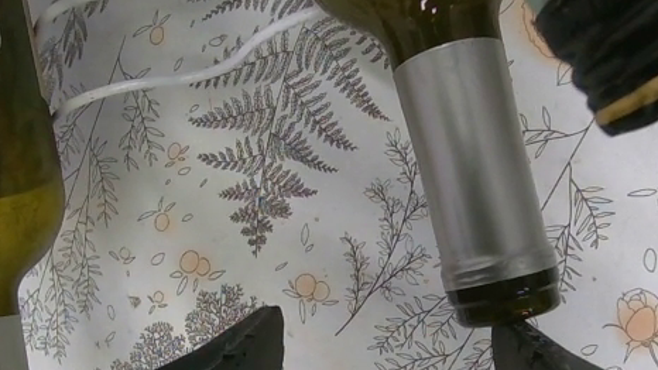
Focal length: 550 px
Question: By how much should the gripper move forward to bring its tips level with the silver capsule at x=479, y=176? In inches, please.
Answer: about 0.8 inches

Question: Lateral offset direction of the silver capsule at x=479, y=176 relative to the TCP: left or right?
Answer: right

